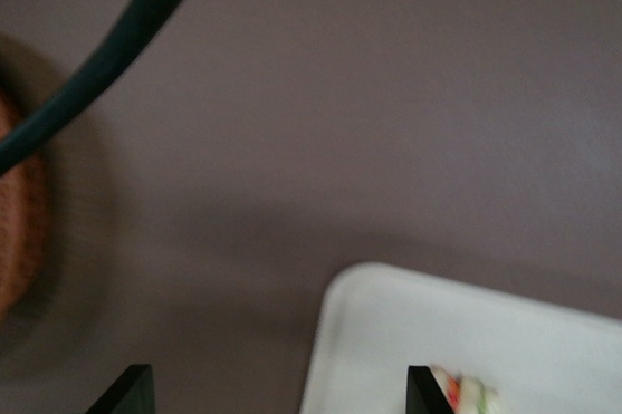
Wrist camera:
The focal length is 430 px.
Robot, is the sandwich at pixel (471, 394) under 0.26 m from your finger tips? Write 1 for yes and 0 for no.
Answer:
1
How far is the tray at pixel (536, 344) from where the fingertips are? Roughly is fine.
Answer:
0.19 m
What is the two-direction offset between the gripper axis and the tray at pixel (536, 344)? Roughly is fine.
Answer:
right: 0.15 m, then down: 0.04 m
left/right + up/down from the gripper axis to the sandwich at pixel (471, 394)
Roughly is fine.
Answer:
right: 0.11 m, then down: 0.07 m
